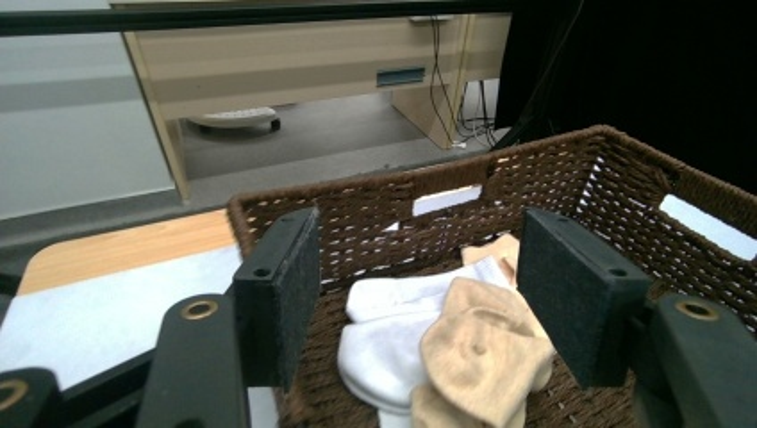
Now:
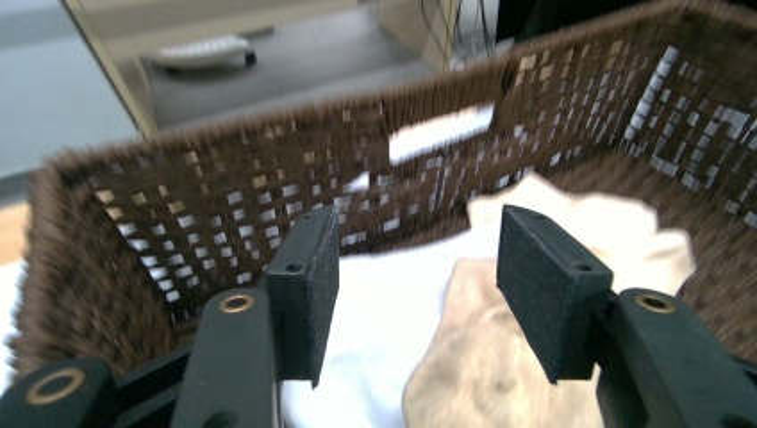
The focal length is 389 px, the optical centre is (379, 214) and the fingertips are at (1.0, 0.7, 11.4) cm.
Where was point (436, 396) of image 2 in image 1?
[439, 347]
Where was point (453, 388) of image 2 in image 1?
[449, 345]
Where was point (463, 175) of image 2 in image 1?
[459, 231]
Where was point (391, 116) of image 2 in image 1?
[417, 188]
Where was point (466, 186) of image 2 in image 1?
[461, 238]
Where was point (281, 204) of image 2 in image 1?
[343, 236]
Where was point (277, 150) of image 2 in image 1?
[348, 203]
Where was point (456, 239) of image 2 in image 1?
[453, 271]
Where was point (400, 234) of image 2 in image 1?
[414, 267]
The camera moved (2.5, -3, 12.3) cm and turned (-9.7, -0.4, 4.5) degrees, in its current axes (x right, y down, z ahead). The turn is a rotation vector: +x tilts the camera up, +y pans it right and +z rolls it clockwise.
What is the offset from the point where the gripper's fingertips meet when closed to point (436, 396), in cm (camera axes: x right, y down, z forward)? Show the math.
Match in image 1: (439, 347)
Lens distortion: small
Without the rotation = (439, 347) rotated by (9.7, 0.4, -4.5) degrees = (447, 272)
Shift in y = 272 - 396 = -124 px
Pixels from centre = 272 - 214 = 58 px
Depth = (focal length * move down - pixels from centre * move ahead) / shift = (389 * (-3) - 58 * 12.3) / (-124) = (-1167 - 713.4) / (-124) = -1880.4 / (-124) = 15.2 cm
Right of the camera = (x - centre x) * depth / focal length = (436 - 379) * 15.2 / 389 = 2.2 cm
Down from the camera = (y - centre y) * depth / focal length = (396 - 214) * 15.2 / 389 = 7.1 cm
From the fingertips = (right, down, depth) - fingertips = (2.2, 7.1, 15.2) - (1.0, 0.7, 11.4) = (1.2, 6.4, 3.8) cm
Would closing now pinch that exact spot? no
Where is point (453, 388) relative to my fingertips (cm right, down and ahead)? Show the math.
Match in image 1: (449, 345)
Lens distortion: small
Without the rotation = (449, 345) rotated by (9.7, 0.4, -4.5) degrees = (456, 270)
Shift in y = 270 - 388 = -118 px
Pixels from centre = 270 - 214 = 56 px
Depth = (focal length * move down - pixels from centre * move ahead) / shift = (389 * (-3) - 56 * 12.3) / (-118) = (-1167 - 688.8) / (-118) = -1855.8 / (-118) = 15.7 cm
Right of the camera = (x - centre x) * depth / focal length = (453 - 379) * 15.7 / 389 = 3.0 cm
Down from the camera = (y - centre y) * depth / focal length = (388 - 214) * 15.7 / 389 = 7.0 cm
From the fingertips = (right, down, depth) - fingertips = (3.0, 7.0, 15.7) - (1.0, 0.7, 11.4) = (2.0, 6.3, 4.3) cm
Would closing now pinch that exact spot? no
